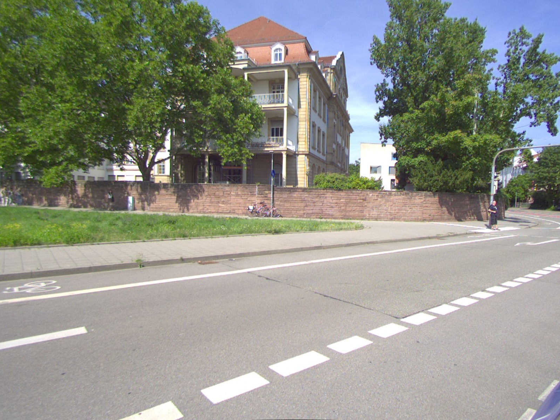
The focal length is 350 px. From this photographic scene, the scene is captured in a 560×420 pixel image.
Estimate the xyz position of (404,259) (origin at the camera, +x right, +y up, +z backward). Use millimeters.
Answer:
(3422, -1318, -9410)

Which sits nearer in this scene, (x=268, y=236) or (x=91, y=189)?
(x=268, y=236)

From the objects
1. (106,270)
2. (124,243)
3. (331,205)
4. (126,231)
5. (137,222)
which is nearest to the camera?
(106,270)

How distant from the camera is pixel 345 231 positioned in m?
15.9

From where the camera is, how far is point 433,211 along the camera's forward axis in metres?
27.1

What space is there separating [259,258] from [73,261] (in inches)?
171

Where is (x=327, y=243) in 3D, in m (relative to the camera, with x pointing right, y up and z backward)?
(1.68, -1.14, -12.04)

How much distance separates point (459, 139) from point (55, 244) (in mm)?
25426

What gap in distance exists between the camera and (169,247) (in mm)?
10175

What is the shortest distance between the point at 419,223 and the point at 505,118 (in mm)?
13267

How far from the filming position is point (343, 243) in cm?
1248

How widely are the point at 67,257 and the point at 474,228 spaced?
873 inches

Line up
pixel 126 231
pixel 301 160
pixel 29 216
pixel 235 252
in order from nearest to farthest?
1. pixel 235 252
2. pixel 126 231
3. pixel 29 216
4. pixel 301 160

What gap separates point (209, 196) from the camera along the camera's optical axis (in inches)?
1052

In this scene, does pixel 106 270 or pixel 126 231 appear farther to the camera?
pixel 126 231

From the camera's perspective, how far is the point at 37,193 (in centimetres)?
3342

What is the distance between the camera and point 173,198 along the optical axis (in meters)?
27.7

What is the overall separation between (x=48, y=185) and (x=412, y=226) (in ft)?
92.3

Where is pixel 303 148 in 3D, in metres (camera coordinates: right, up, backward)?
(2.60, 6.36, -37.48)

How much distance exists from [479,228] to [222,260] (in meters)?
19.2

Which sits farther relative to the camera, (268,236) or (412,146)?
(412,146)

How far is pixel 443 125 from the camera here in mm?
28092

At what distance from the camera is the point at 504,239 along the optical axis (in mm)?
15445
